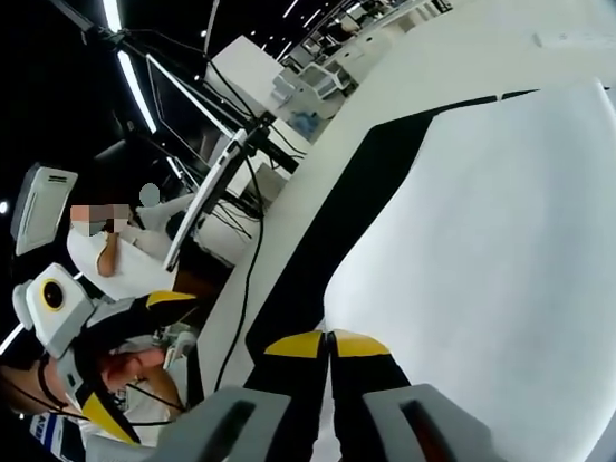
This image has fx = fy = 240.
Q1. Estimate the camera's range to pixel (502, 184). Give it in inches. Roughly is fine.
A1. 4

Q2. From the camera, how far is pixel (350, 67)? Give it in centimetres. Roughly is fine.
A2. 218

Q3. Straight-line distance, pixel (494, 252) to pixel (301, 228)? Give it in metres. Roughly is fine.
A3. 0.22

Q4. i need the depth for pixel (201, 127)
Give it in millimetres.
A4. 383

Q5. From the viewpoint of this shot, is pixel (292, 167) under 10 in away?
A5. No.

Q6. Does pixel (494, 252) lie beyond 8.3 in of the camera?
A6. No.

